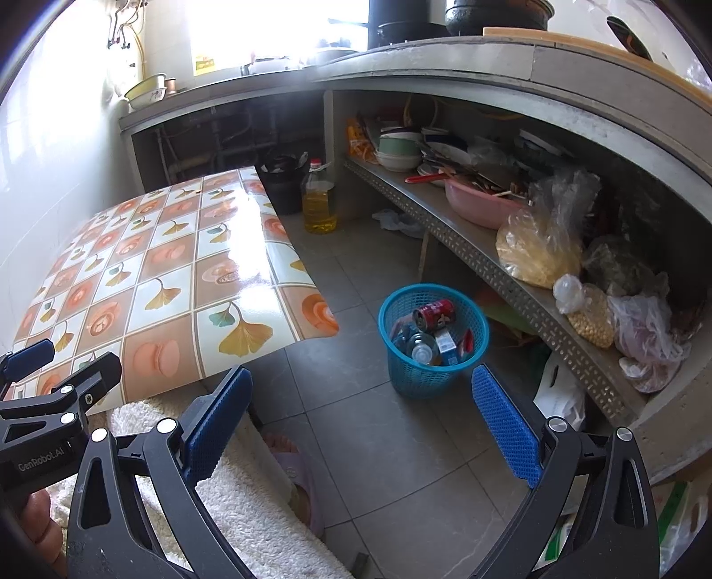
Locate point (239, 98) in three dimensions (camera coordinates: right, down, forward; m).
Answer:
(-0.574, -0.897, 0.910)

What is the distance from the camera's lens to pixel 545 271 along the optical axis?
17.37 inches

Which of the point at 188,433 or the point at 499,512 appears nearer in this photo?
the point at 188,433

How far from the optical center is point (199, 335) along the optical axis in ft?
0.745

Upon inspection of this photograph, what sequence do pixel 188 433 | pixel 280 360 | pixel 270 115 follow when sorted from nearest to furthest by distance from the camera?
pixel 188 433, pixel 280 360, pixel 270 115

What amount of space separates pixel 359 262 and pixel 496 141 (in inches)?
27.96

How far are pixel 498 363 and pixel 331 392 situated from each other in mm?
485

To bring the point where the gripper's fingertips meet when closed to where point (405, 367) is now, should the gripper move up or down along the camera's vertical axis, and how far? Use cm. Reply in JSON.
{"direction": "down", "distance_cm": 11.3}

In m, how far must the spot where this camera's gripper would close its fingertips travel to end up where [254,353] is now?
0.137

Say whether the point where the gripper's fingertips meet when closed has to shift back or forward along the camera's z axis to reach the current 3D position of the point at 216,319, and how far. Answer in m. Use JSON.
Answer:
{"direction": "forward", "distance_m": 0.114}

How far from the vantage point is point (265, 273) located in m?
0.298

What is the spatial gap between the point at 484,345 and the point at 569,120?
0.465 metres

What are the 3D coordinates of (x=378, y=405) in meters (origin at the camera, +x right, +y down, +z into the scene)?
(0.036, 0.285, 0.665)

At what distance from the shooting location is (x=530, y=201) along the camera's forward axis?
0.427 metres

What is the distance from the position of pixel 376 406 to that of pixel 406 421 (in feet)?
0.288

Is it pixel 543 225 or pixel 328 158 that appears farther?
pixel 328 158

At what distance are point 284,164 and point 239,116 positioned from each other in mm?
426

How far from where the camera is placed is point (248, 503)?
6.54 inches

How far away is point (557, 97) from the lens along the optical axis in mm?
221

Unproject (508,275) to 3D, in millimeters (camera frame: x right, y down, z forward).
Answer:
(280, -38, 482)

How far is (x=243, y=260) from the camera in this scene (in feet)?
1.030

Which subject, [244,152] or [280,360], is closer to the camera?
[280,360]

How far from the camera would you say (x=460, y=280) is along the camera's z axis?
991mm

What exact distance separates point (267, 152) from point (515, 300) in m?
1.490

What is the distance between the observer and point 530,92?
0.846ft

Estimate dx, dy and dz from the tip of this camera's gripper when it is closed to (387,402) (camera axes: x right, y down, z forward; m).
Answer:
(0.057, 0.241, 0.542)

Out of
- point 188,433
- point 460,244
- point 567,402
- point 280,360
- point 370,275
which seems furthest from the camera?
point 370,275
